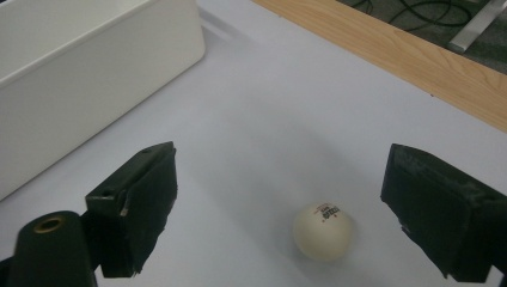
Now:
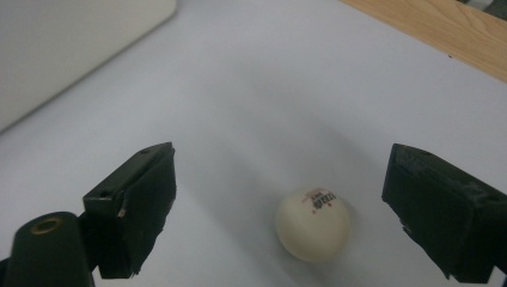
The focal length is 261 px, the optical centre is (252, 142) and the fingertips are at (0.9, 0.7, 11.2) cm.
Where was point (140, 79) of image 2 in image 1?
[174, 113]
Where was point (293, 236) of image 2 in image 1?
[307, 240]
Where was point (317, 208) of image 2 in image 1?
[325, 218]
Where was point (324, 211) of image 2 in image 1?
[331, 220]
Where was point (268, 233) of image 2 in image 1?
[285, 240]
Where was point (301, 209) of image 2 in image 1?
[313, 219]
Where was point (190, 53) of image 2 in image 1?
[217, 90]
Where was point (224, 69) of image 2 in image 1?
[244, 104]
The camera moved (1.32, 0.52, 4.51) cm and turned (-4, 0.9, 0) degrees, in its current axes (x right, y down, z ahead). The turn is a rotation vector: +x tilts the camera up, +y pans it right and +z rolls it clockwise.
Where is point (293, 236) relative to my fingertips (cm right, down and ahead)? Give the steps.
In image 1: (307, 240)
Lens distortion: small
Corrected for the turn = (307, 240) rotated by (4, -0.9, 0) degrees = (302, 219)
Shift in y = 219 − 236 = -17 px
Pixels from centre = 219 − 142 = 77 px
Depth = (focal length × move down − pixels from centre × move ahead) ÷ shift = (261 × 0.52 − 77 × 4.51) ÷ (-17) = (135.72 − 347.27) ÷ (-17) = -211.55 ÷ (-17) = 12.4 cm
Right of the camera = (x − centre x) × depth ÷ focal length = (293 − 252) × 12.4 ÷ 261 = 1.9 cm
Down from the camera = (y − centre y) × depth ÷ focal length = (236 − 142) × 12.4 ÷ 261 = 4.5 cm
Offset = (right, down, depth) − fingertips = (1.9, 4.5, 12.4) − (0.9, 0.7, 11.2) = (1.0, 3.8, 1.2) cm
Between the fingers? no
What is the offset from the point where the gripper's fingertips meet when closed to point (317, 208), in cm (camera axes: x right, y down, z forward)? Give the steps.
In image 1: (325, 218)
Lens distortion: small, but there's too little parallax to triangulate reliably
Estimated depth ≈ 12.9 cm
Right of the camera = (x − centre x) × depth ÷ focal length = (317 − 252) × 12.9 ÷ 261 = 3.2 cm
Down from the camera = (y − centre y) × depth ÷ focal length = (208 − 142) × 12.9 ÷ 261 = 3.3 cm
Offset = (right, down, depth) − fingertips = (3.2, 3.3, 12.9) − (0.9, 0.7, 11.2) = (2.3, 2.6, 1.7) cm
Between the fingers? no
